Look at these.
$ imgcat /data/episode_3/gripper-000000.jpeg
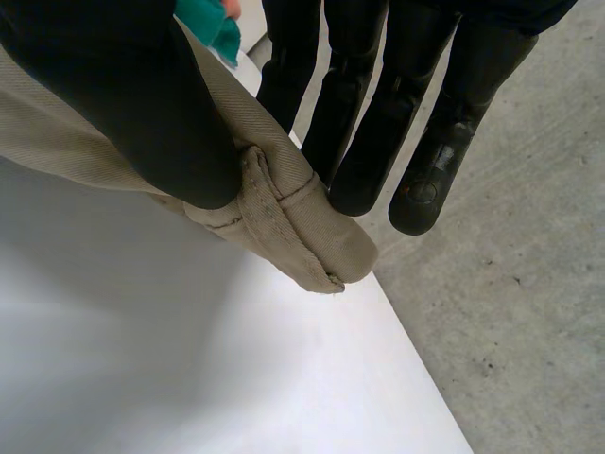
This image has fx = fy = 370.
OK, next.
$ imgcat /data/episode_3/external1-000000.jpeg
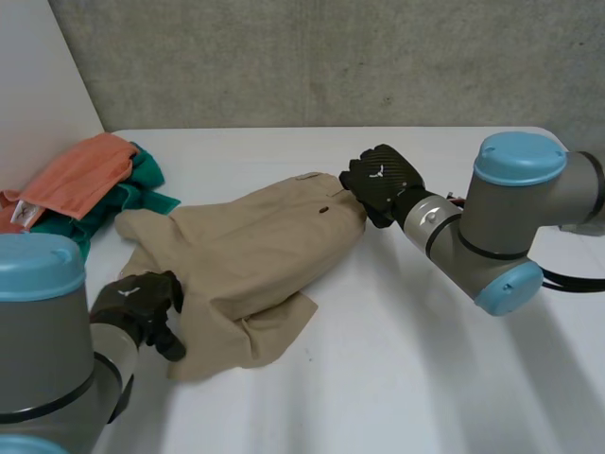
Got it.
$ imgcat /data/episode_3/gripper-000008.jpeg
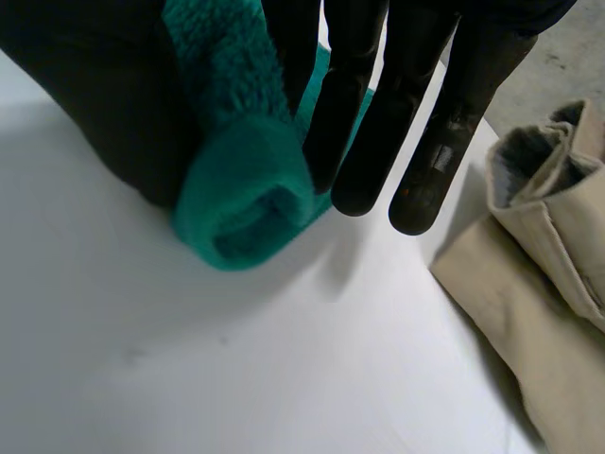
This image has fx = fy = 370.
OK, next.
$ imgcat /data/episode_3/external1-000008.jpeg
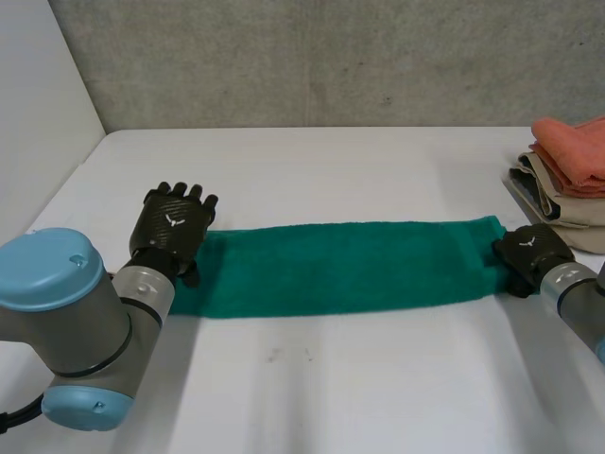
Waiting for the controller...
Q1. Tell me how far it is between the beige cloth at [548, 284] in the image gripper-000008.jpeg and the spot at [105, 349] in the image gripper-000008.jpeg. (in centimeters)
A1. 18.7 cm

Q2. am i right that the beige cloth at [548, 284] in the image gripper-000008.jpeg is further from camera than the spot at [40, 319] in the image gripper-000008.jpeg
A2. Yep

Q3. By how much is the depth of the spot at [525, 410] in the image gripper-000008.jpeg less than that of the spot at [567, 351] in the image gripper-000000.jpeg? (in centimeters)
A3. 25.8 cm

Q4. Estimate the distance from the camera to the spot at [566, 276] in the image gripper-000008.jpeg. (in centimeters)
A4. 16.3 cm

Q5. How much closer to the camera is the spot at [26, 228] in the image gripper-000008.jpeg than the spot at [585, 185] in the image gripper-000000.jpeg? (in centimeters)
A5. 37.5 cm

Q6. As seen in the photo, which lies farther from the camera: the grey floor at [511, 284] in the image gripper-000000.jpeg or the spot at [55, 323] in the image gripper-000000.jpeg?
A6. The grey floor at [511, 284] in the image gripper-000000.jpeg

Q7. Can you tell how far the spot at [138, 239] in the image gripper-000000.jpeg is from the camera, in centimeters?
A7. 24.2 cm

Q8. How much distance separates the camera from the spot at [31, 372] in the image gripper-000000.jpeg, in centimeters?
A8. 15.3 cm

